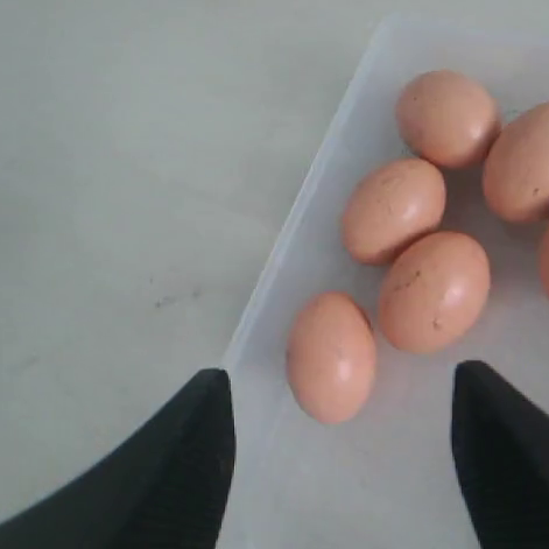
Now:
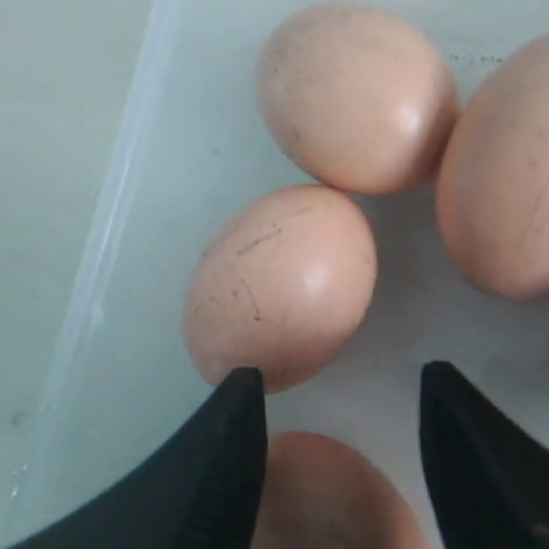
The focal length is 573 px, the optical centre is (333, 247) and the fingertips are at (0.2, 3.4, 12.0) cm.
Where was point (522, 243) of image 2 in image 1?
[519, 188]
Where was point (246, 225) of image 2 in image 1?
[386, 171]
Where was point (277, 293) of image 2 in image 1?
[399, 203]
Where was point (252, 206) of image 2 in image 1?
[388, 164]
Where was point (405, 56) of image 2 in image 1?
[479, 101]
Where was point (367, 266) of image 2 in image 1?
[442, 199]
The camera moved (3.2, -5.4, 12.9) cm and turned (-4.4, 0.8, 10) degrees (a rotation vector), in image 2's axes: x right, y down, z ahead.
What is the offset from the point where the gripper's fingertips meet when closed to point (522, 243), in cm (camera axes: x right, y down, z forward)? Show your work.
Match in image 1: (519, 188)
Lens distortion: small
Corrected for the turn = (519, 188) rotated by (4.4, -0.8, -10) degrees = (496, 112)
Shift in y = 112 - 243 = -131 px
Pixels from centre = 112 - 247 = -135 px
Depth = (focal length × move down - pixels from centre × move ahead) / shift = (573 × (-5.4) - (-135) × 12.9) / (-131) = (-3094.2 - (-1741.5)) / (-131) = -1352.7 / (-131) = 10.3 cm
Right of the camera = (x - centre x) × depth / focal length = (522 - 333) × 10.3 / 573 = 3.4 cm
Down from the camera = (y - centre y) × depth / focal length = (243 - 247) × 10.3 / 573 = -0.1 cm
Offset = (right, down, depth) - fingertips = (3.4, -0.1, 10.3) - (0.2, 3.4, 12.0) = (3.2, -3.5, -1.7) cm
Between the fingers? no
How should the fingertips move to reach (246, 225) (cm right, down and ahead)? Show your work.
Match in image 1: (386, 171)
Lens distortion: small
Corrected for the turn = (386, 171) rotated by (4.4, -0.8, -10) degrees = (361, 118)
Shift in x = 361 - 246 = 115 px
Pixels from centre = 361 - 333 = 28 px
Depth = (focal length × move right - pixels from centre × move ahead) / shift = (573 × 3.2 - 28 × 12.9) / 115 = (1833.6 - 361.2) / 115 = 1472.4 / 115 = 12.8 cm
Right of the camera = (x - centre x) × depth / focal length = (246 - 333) × 12.8 / 573 = -1.9 cm
Down from the camera = (y - centre y) × depth / focal length = (225 - 247) × 12.8 / 573 = -0.5 cm
Offset = (right, down, depth) - fingertips = (-1.9, -0.5, 12.8) - (0.2, 3.4, 12.0) = (-2.1, -3.9, 0.8) cm
Between the fingers? no
